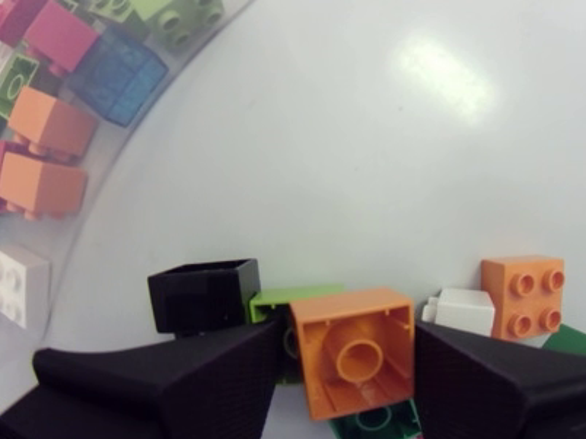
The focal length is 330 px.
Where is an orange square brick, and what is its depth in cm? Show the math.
Pixel: (353, 325)
Edges: (302, 361), (413, 341)
Span in the image = sqrt((413 - 302)^2 + (361 - 341)^2) = 113 px
Real span ≈ 3.1 cm
Depth = focal length * real span / span in the image = 330 * 3.1 / 113 = 9.1 cm
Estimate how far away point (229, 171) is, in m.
0.122
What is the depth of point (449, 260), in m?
0.129
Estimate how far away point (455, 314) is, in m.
0.101
